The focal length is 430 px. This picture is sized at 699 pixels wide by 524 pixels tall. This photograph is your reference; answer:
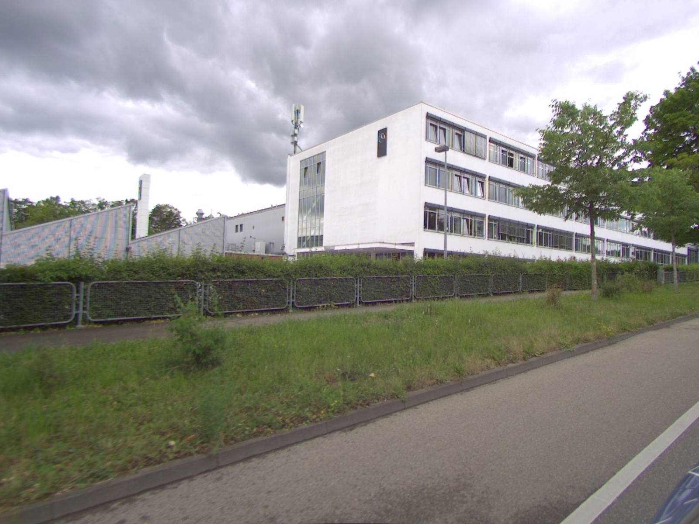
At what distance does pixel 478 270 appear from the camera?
17.9 meters

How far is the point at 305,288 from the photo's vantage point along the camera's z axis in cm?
1236

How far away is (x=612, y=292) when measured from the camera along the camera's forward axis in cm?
1361

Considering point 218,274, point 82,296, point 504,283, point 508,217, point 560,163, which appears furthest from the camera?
point 508,217

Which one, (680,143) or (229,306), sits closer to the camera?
(229,306)

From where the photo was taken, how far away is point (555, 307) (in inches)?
407

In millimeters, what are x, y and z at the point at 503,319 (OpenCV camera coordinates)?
(3028, 1085, 8525)

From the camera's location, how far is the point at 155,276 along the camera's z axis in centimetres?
983

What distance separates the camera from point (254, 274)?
11.4 meters

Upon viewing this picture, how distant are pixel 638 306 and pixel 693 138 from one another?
23890 millimetres

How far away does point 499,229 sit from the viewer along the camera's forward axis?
4799cm

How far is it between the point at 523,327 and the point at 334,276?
6.39 m

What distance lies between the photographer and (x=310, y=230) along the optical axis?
48824 millimetres

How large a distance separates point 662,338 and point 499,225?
1393 inches

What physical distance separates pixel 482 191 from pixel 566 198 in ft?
88.6

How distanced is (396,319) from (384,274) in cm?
678

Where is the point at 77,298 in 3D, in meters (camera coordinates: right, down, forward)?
(-5.59, 0.72, 8.99)

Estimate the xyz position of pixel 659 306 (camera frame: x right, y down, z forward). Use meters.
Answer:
(8.64, 1.18, 11.99)

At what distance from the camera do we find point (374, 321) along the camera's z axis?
7.32 meters

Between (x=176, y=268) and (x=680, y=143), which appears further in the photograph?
(x=680, y=143)

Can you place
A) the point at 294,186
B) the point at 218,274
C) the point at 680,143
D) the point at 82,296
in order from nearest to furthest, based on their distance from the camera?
the point at 82,296 < the point at 218,274 < the point at 680,143 < the point at 294,186

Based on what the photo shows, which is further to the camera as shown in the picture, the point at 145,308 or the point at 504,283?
the point at 504,283

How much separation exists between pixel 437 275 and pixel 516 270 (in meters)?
5.60
